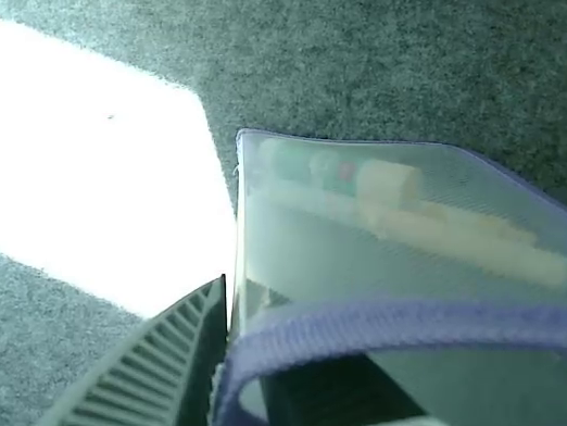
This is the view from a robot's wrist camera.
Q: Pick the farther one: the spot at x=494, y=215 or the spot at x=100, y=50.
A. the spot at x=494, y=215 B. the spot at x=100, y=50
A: B
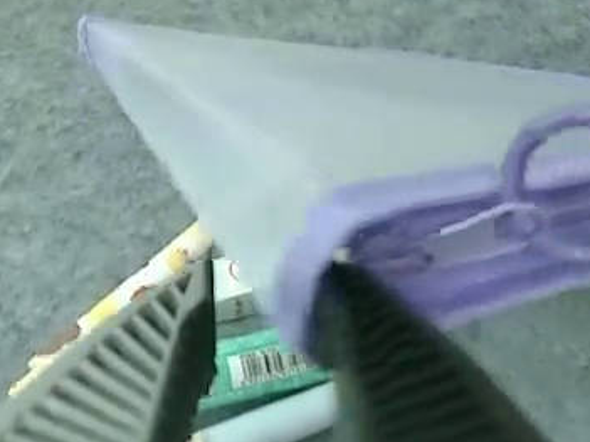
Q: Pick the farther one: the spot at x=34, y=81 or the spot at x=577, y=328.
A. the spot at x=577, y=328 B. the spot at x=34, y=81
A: B
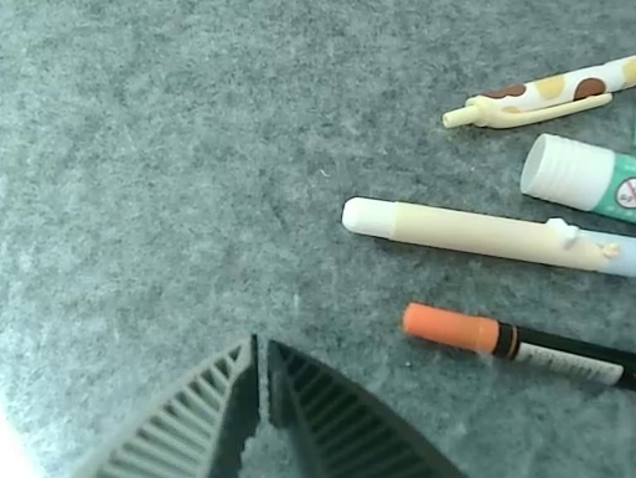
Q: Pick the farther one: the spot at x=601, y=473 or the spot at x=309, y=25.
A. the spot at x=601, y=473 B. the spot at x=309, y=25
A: B
